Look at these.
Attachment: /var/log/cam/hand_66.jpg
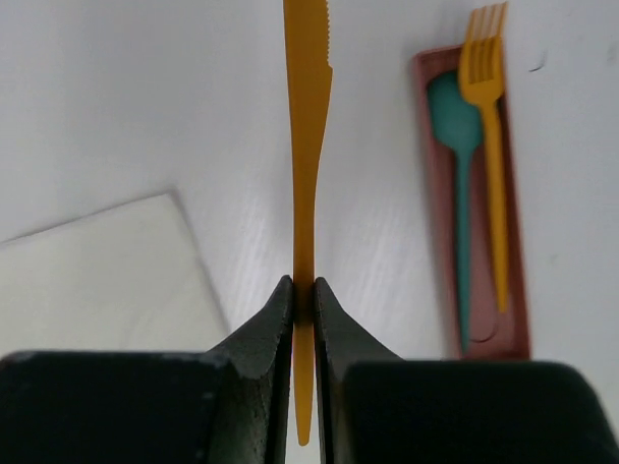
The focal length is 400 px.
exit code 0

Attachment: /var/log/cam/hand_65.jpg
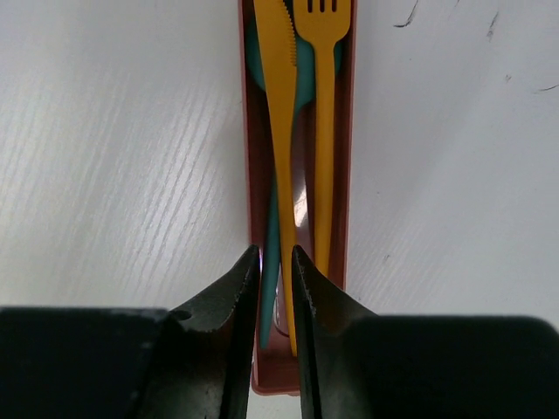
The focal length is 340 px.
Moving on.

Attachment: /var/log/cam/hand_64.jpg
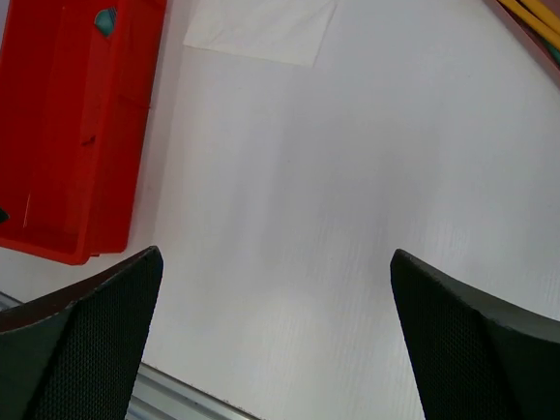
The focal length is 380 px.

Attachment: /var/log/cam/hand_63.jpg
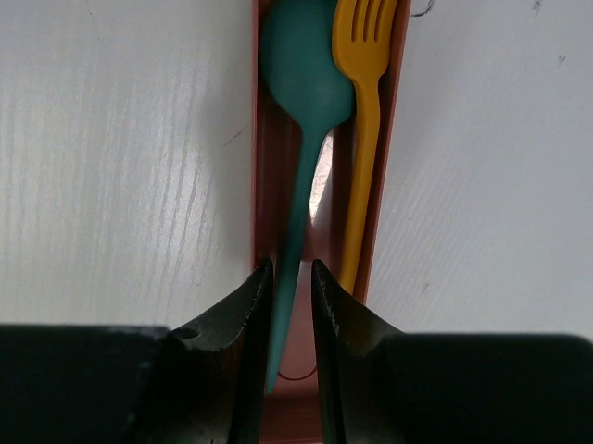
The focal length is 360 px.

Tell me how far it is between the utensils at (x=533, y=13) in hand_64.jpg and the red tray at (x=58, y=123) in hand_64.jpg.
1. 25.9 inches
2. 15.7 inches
1.
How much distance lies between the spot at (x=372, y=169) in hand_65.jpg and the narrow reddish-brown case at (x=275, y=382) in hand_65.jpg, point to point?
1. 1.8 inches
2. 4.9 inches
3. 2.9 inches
2.
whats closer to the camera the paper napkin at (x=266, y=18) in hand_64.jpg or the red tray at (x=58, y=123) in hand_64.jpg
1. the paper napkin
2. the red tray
1.
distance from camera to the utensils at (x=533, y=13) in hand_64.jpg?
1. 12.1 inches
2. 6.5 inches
1.
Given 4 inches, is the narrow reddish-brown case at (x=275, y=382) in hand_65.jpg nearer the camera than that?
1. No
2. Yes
1.
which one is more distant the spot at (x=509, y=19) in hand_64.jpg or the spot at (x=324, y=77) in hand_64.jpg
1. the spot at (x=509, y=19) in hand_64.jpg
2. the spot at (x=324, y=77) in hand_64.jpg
2.
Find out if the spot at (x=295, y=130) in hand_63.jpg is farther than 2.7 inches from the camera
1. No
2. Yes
2.
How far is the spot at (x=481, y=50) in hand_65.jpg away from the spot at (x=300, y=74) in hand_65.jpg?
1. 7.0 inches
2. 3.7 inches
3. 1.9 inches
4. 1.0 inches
2.
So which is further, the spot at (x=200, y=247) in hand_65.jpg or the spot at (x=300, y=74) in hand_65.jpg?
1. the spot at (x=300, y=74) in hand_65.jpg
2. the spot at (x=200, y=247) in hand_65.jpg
2.
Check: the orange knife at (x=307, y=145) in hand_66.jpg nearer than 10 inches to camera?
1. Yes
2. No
1.
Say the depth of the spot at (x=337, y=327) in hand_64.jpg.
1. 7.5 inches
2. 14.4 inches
2.
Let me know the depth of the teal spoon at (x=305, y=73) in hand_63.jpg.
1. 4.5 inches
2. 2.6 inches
1.
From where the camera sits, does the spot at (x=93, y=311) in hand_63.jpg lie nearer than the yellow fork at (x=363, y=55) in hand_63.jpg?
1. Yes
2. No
2.
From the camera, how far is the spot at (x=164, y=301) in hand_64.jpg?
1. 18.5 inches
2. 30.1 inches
1.
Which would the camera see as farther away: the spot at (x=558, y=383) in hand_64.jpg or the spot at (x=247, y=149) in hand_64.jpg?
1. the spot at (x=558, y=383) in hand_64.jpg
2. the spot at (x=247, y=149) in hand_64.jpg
2.
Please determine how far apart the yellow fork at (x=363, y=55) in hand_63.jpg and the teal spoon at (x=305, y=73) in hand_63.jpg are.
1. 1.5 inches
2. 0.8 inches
2.
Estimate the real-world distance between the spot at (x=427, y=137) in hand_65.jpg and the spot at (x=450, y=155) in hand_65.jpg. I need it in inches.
0.7 inches
